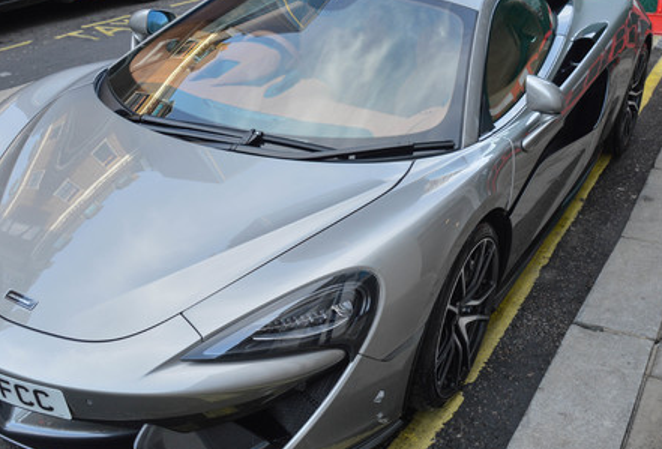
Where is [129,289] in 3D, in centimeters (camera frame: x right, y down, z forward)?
(-57, 18, 236)

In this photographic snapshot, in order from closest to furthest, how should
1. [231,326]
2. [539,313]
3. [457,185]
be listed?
[231,326]
[457,185]
[539,313]

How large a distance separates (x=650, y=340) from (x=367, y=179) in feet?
5.17

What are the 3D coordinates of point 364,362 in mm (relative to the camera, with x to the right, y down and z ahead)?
(95, 396, 2380)

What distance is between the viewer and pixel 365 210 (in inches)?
102

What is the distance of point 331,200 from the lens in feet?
8.63

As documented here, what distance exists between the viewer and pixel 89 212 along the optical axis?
8.72 feet

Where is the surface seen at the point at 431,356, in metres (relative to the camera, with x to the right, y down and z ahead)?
(0.33, 0.43, 2.70)

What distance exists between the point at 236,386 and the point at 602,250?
2.69 m

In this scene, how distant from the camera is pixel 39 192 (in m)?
2.81

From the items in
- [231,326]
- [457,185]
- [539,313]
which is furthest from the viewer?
[539,313]

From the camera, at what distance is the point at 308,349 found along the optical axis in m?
2.27

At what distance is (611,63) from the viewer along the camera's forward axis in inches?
174

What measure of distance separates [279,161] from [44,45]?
233 inches

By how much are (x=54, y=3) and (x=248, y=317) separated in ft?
28.1

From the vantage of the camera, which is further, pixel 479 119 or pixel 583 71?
pixel 583 71

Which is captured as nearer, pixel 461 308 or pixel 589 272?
pixel 461 308

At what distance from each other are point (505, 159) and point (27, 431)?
186cm

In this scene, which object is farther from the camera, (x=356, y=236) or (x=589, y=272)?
(x=589, y=272)

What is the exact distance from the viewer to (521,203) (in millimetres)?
3307

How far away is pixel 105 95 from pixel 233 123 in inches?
27.1

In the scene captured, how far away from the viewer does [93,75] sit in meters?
3.75

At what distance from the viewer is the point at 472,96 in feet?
10.1
